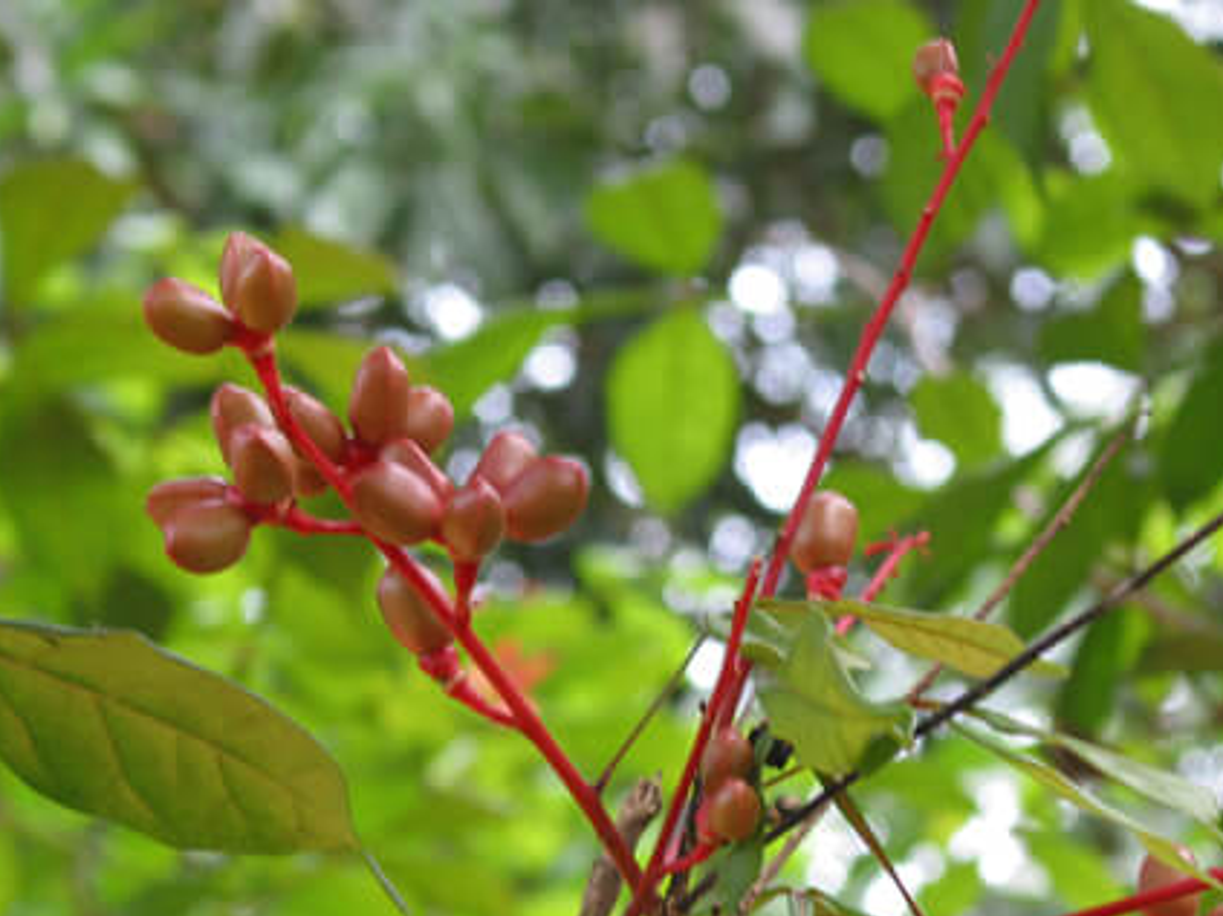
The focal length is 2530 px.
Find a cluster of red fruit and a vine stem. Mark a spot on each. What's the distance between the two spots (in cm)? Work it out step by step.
Cluster of red fruit: at (342, 452), depth ≈ 31.4 cm
Vine stem: at (458, 628), depth ≈ 31.7 cm
Offset in the image plane ≈ 2.6 cm
Depth offset = 31.7 - 31.4 = 0.3 cm
Distance = √(offset in the image plane² + depth offset²) = √(2.6² + 0.3²) = 2.6 cm
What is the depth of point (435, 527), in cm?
30.3
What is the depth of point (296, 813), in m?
0.334
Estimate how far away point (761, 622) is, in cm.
32.1
